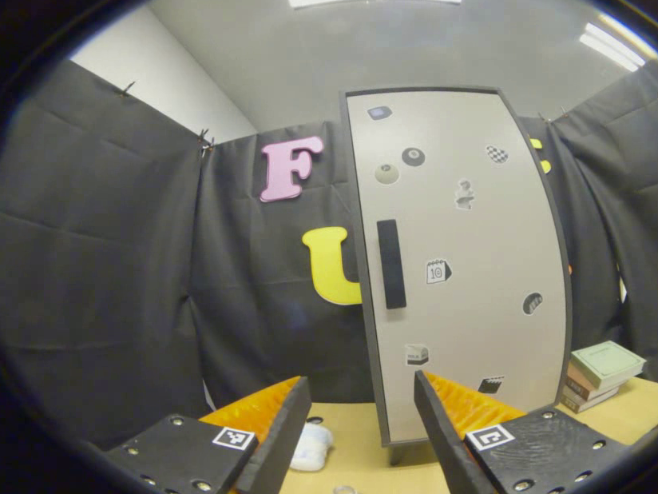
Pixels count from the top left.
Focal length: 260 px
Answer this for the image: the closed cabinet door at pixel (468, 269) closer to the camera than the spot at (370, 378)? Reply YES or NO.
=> YES
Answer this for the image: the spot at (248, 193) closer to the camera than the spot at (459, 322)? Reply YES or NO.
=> NO
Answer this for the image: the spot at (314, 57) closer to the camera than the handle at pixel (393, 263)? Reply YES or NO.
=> NO
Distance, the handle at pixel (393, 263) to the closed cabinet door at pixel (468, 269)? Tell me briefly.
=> 5.0 in or so.
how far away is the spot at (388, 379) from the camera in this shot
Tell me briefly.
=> 15.0 in or so.
